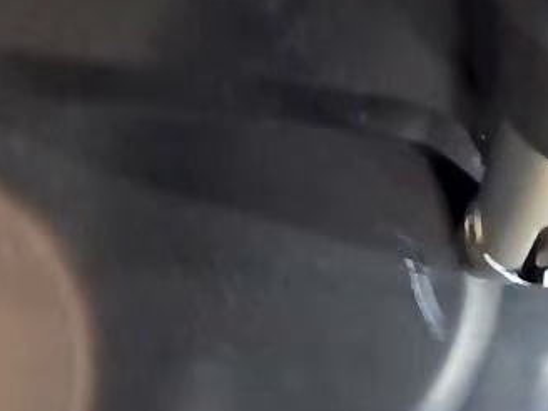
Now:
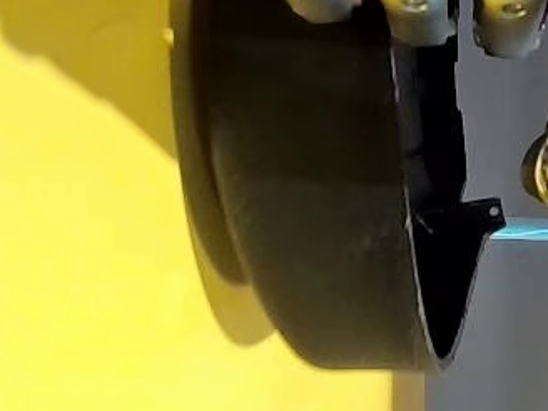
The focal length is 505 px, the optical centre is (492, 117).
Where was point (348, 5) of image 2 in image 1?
moved
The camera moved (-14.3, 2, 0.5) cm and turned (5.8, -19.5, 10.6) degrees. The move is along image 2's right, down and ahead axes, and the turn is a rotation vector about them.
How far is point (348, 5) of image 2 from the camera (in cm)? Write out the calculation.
Same point in image 1: it moved, so can't triangulate
Depth by eye ~ 10.3 cm
